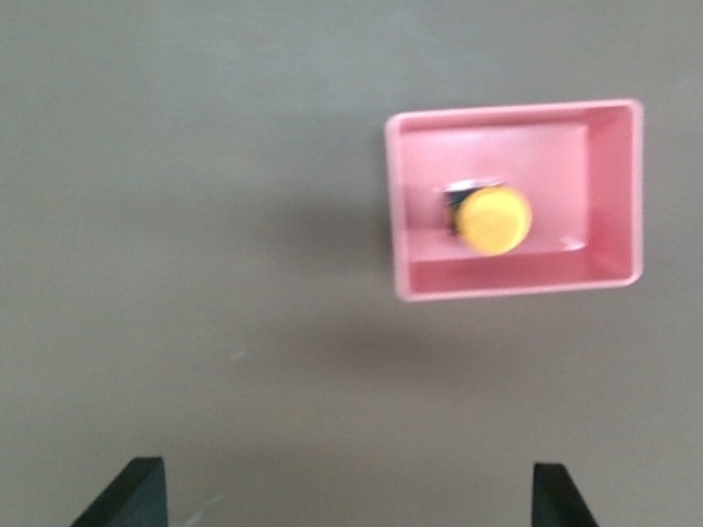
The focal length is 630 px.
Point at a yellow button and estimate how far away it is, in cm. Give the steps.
Location: (494, 215)
Endpoints: (468, 244), (518, 194)
Apparent size = √((518 − 468)² + (244 − 194)²) = 71 px
True size ≈ 4.0 cm
Distance from the camera = focal length × true size ÷ apparent size = 630 × 4.0 ÷ 71 = 35.5 cm
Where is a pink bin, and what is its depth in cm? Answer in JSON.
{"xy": [569, 155], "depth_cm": 42.6}
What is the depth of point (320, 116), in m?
0.42
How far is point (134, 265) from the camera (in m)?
0.43
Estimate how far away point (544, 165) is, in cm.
42.6
